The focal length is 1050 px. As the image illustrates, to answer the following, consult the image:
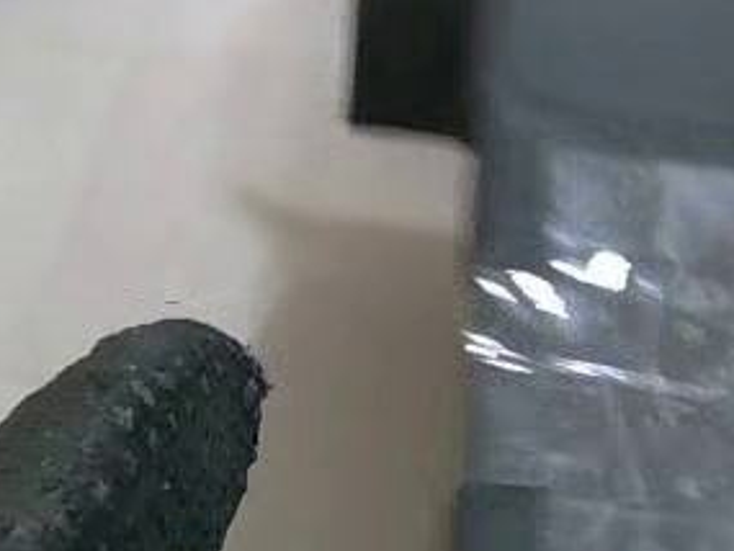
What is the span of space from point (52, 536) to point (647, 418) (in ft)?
0.699

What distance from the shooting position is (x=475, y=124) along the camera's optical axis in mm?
336

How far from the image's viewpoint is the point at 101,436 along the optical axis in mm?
79

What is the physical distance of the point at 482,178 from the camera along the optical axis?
0.316 m

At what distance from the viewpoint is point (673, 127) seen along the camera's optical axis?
13.20 inches

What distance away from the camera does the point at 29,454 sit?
0.076 m

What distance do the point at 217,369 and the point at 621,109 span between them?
0.272 metres

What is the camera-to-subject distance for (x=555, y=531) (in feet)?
0.790

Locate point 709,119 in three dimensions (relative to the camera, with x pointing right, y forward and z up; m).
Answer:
(0.113, 0.338, 0.052)

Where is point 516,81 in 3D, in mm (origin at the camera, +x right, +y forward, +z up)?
(50, 346, 65)

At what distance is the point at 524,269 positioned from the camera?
0.958ft

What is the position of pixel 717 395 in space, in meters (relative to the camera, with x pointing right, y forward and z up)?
(0.091, 0.267, -0.031)

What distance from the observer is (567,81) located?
13.68 inches

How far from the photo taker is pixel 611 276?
29.2cm

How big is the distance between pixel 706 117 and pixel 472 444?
0.153 m

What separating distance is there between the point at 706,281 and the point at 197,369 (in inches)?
9.08

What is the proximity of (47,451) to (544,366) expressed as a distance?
0.206m
